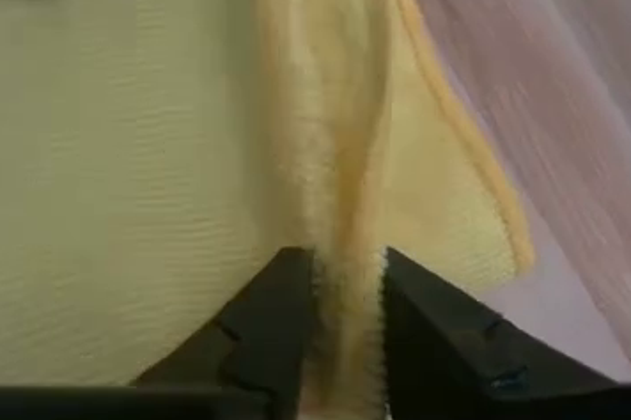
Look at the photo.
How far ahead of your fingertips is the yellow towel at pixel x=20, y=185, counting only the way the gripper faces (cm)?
1.3
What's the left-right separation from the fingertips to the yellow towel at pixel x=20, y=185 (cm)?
left by 6.4
